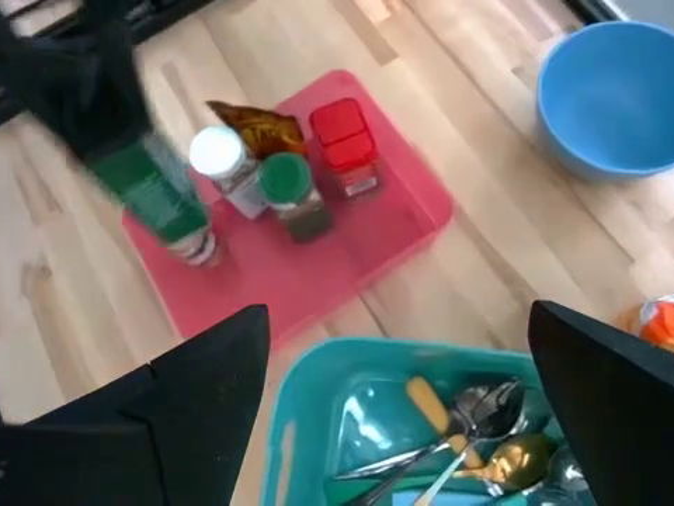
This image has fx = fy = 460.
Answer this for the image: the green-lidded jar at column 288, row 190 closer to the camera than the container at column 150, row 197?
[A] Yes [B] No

[B]

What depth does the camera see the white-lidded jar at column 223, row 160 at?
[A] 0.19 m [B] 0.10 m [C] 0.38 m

[C]

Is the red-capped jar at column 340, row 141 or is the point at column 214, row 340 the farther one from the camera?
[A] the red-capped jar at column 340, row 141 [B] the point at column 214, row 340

[A]

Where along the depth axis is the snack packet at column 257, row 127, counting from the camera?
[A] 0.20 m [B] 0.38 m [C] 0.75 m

[B]

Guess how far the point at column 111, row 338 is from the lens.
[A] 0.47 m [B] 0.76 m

[A]

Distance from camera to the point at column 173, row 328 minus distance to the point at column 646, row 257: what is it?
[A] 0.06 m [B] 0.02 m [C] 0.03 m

[A]

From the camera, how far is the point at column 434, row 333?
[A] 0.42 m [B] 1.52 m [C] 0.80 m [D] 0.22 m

[A]

